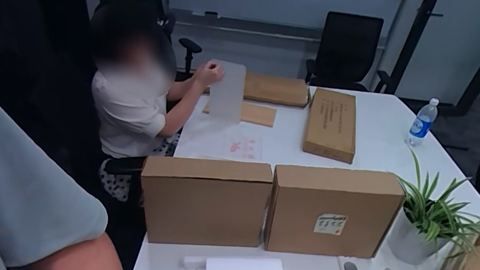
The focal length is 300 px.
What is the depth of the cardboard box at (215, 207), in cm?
84.9
